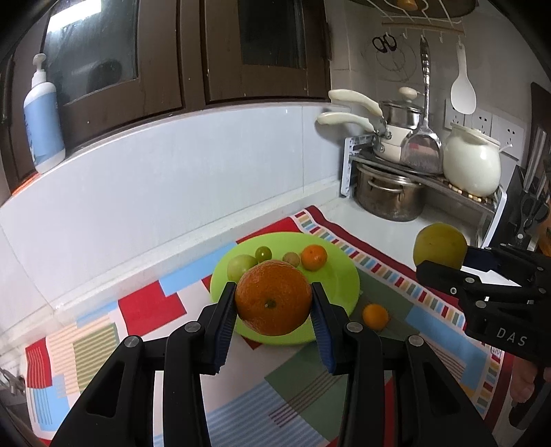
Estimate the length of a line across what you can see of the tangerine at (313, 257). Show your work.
Actual size ≈ 4.1 cm
Opposite edges: (304, 248), (322, 267)
Size in the image = √((322 − 304)² + (267 − 248)²) = 26 px
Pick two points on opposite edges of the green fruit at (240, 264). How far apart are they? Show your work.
Actual size ≈ 4.6 cm
Opposite edges: (227, 277), (250, 255)
Size in the image = √((250 − 227)² + (277 − 255)²) = 32 px
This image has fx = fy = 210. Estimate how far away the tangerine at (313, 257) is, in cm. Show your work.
Depth = focal length × actual size / size in the image = 210 × 4.1 / 26 = 33.1 cm
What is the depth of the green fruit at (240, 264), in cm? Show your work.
Depth = focal length × actual size / size in the image = 210 × 4.6 / 32 = 30.2 cm
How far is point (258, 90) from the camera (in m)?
0.363
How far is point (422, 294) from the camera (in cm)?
26.9
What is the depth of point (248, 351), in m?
0.230
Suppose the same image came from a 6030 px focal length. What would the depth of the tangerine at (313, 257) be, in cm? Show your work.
Depth = focal length × actual size / size in the image = 6030 × 4.1 / 26 = 950.9 cm
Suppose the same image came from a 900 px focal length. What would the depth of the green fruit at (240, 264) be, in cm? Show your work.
Depth = focal length × actual size / size in the image = 900 × 4.6 / 32 = 129.4 cm
